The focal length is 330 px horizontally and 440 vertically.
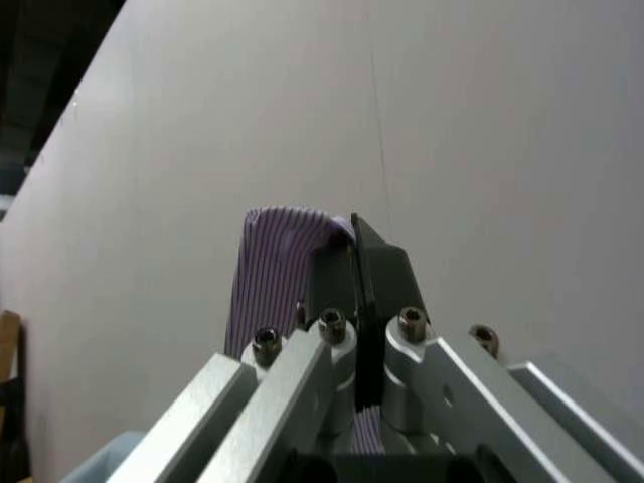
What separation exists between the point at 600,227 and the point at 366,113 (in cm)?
36.4

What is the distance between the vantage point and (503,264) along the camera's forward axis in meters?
0.429

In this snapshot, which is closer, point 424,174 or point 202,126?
point 424,174

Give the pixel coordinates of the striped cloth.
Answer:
(270,273)

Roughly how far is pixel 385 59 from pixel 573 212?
1.123 ft

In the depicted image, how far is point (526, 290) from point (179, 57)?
3.559 ft

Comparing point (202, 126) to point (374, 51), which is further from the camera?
point (202, 126)

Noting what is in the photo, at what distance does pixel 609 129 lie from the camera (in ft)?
1.209

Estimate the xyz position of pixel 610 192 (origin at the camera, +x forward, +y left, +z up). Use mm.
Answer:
(363, -326, 42)

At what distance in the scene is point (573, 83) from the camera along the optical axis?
0.397 m

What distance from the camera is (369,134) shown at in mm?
586

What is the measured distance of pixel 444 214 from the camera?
0.488 meters

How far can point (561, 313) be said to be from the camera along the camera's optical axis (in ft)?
1.251

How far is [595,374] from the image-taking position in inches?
13.79

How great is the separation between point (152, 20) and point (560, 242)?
1364 millimetres

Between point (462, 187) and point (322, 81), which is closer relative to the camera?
point (462, 187)

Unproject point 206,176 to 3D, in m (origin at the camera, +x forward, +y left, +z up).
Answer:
(0.924, 0.319, 0.141)

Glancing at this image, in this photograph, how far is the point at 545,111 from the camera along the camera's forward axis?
1.354ft
